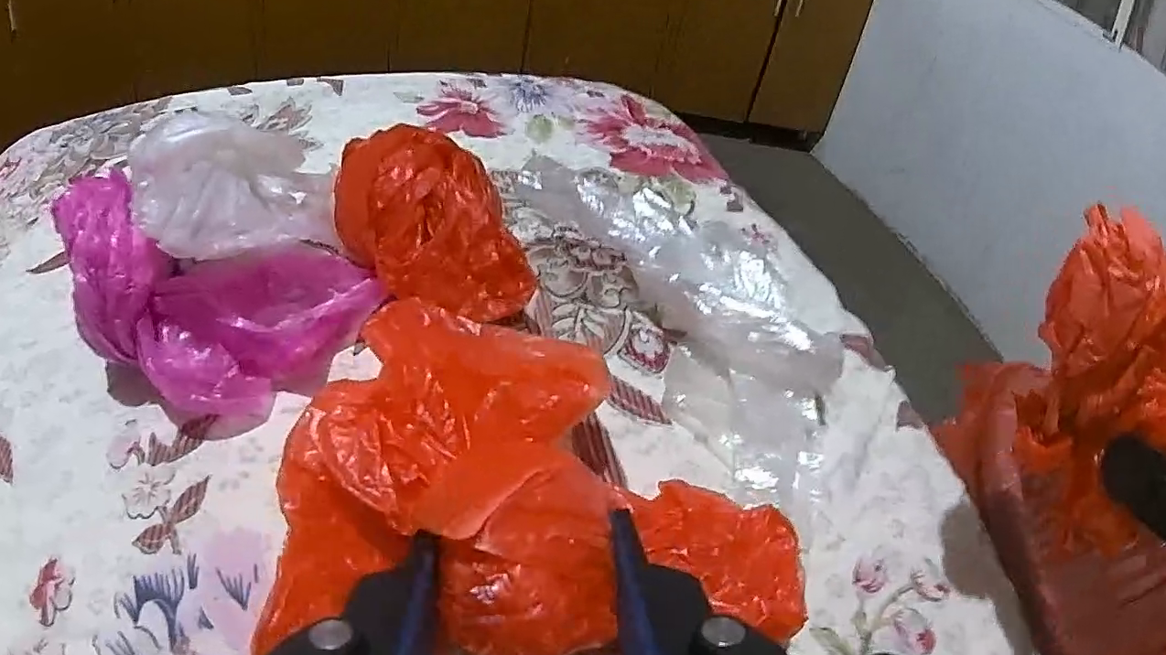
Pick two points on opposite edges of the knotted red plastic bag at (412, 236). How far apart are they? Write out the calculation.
True size: about 5.3 cm
Opposite edges: (358, 261), (499, 197)
Apparent size = sqrt((499 - 358)^2 + (261 - 197)^2) = 155 px
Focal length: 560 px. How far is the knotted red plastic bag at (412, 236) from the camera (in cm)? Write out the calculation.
Distance = focal length * true size / apparent size = 560 * 5.3 / 155 = 19.1 cm
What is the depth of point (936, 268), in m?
1.366
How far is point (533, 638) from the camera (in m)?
0.100
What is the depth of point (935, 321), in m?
1.201
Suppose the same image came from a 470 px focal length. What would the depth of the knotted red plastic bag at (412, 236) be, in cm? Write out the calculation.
Distance = focal length * true size / apparent size = 470 * 5.3 / 155 = 16.1 cm
